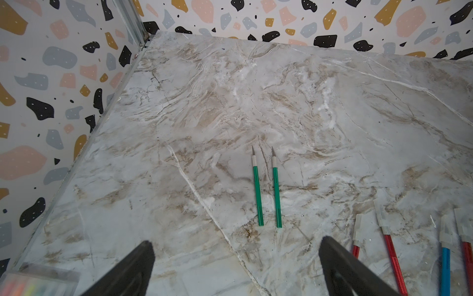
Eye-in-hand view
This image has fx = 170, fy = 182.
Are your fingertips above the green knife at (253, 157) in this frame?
no
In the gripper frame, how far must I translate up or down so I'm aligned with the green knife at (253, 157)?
down by 0.06 meters
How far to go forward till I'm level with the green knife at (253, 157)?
0.21 meters
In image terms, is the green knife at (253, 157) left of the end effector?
no
